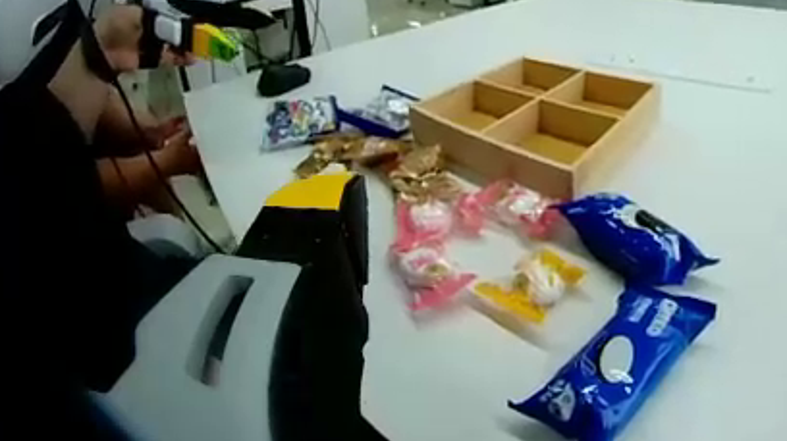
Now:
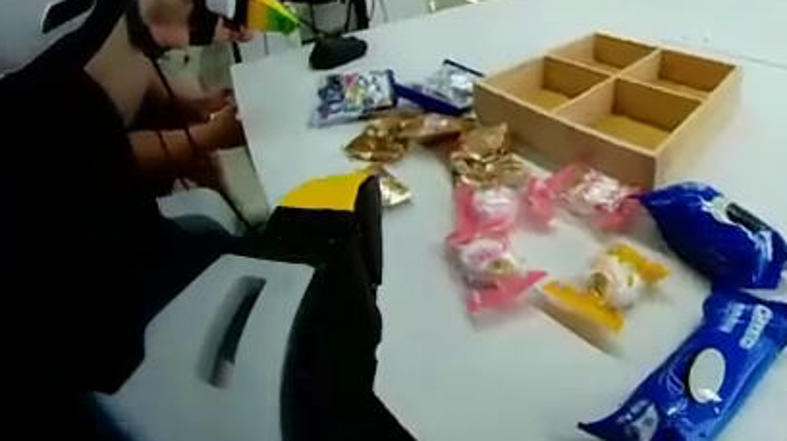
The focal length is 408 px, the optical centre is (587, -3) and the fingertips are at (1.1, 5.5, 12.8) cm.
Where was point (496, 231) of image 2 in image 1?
[432, 240]
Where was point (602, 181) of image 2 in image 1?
[526, 194]
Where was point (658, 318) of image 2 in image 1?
[577, 313]
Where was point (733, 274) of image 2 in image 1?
[644, 273]
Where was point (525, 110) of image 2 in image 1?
[456, 132]
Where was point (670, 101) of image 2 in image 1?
[590, 119]
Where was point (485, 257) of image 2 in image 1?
[422, 262]
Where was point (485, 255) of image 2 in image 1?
[422, 261]
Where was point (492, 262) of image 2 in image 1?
[429, 267]
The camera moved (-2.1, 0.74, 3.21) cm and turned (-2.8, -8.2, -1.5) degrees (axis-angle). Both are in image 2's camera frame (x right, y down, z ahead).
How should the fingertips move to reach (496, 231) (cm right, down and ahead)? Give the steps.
Match in image 1: (432, 240)
Lens distortion: too large to triangulate
Estimated depth ≈ 23.2 cm
Right of the camera ≈ -5.9 cm
Down from the camera ≈ 15.4 cm
From the fingertips = (right, down, depth) − fingertips = (-5.9, 15.4, 23.2) − (1.1, 5.5, 12.8) = (-7.0, 9.9, 10.4) cm
Would closing now pinch that exact spot? no
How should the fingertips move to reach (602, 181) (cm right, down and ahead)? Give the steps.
Match in image 1: (526, 194)
Lens distortion: too large to triangulate
Estimated depth ≈ 27.7 cm
Right of the camera ≈ 1.1 cm
Down from the camera ≈ 13.5 cm
From the fingertips = (right, down, depth) − fingertips = (1.1, 13.5, 27.7) − (1.1, 5.5, 12.8) = (0.0, 8.0, 14.9) cm
Would closing now pinch that exact spot? no
